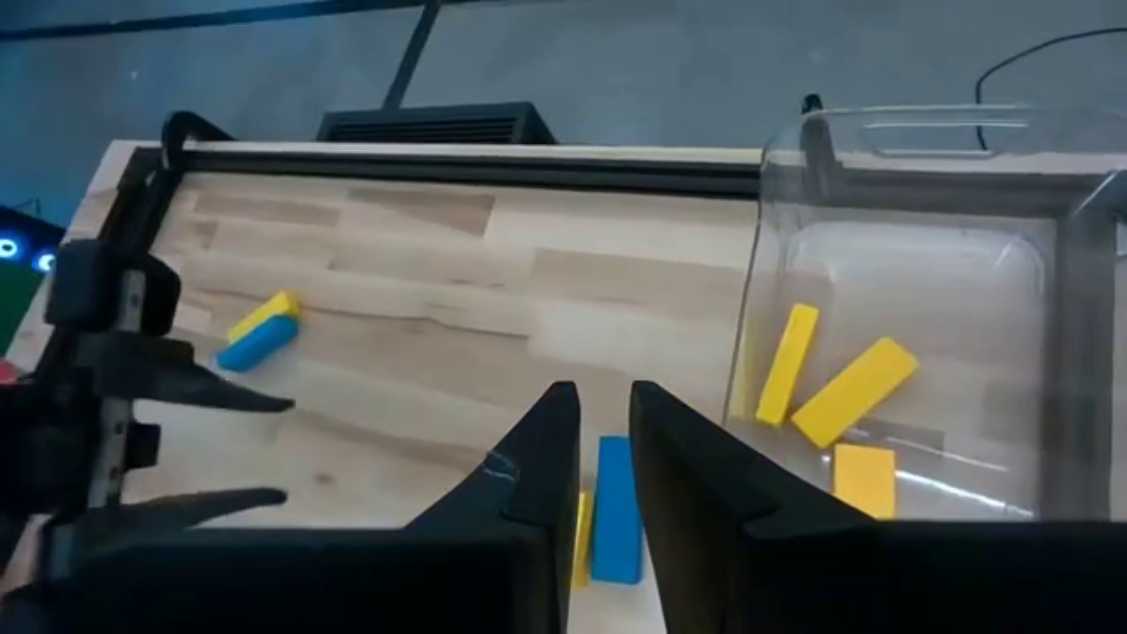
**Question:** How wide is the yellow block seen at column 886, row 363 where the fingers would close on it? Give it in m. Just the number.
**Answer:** 0.025

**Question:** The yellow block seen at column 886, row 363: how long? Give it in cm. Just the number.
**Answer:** 7.5

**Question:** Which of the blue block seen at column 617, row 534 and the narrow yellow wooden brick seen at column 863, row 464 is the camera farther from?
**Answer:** blue block

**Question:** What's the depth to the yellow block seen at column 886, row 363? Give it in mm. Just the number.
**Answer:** 334

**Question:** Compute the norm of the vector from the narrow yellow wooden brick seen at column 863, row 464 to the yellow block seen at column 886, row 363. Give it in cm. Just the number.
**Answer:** 6.4

